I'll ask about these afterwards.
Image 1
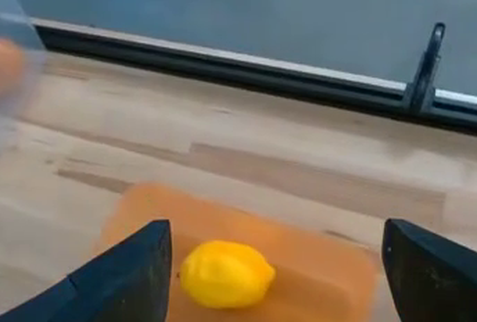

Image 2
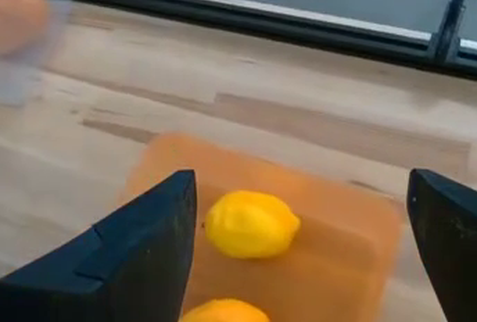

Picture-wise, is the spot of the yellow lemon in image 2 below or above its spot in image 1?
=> above
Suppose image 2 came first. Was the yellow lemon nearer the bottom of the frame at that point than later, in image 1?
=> no
